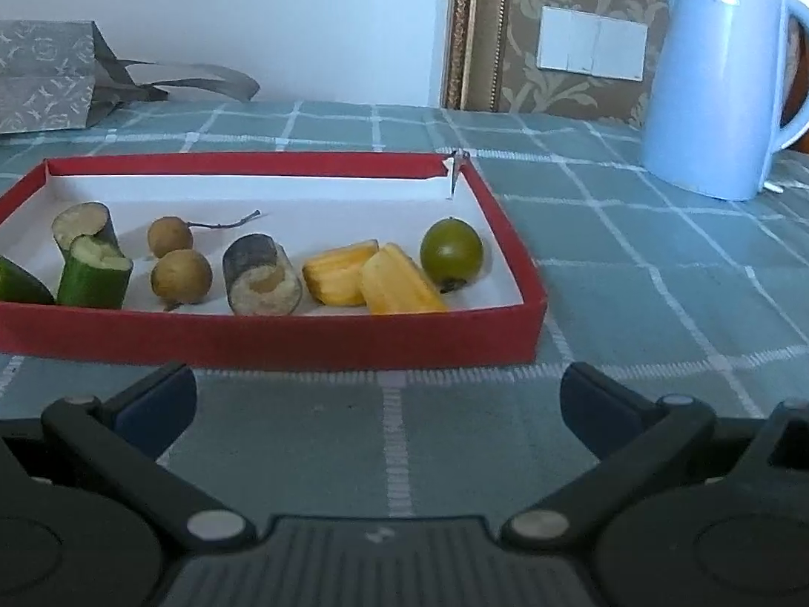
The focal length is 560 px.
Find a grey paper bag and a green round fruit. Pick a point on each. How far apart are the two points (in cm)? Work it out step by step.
Grey paper bag: at (13, 74), depth ~ 49.3 cm
Green round fruit: at (450, 251), depth ~ 29.2 cm
Gap in the image plane ~ 47.3 cm
Depth gap = 49.3 - 29.2 = 20.1 cm
Total distance = sqrt(gap in the image plane**2 + depth gap**2) = sqrt(47.3**2 + 20.1**2) = 51.4 cm
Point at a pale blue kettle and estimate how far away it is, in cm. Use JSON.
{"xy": [713, 130], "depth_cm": 47.3}
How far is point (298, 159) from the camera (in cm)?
39.2
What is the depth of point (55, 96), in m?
0.508
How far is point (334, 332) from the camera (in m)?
0.226
